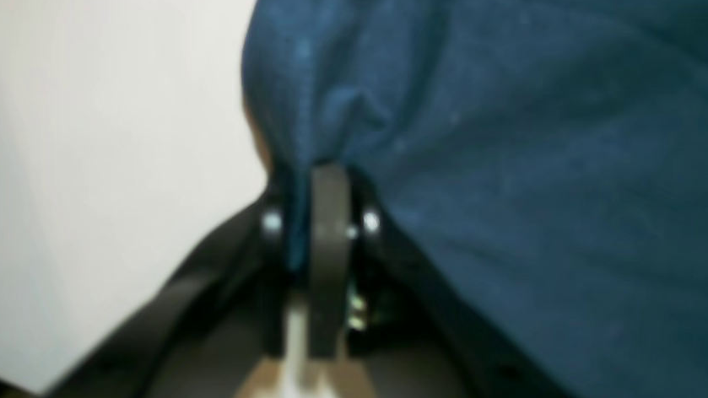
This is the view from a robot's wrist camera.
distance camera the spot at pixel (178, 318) 6.7 centimetres
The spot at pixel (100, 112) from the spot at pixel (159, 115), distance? 1.8 centimetres
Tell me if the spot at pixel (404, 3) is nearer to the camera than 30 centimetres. yep
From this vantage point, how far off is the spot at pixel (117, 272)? 12.0 centimetres
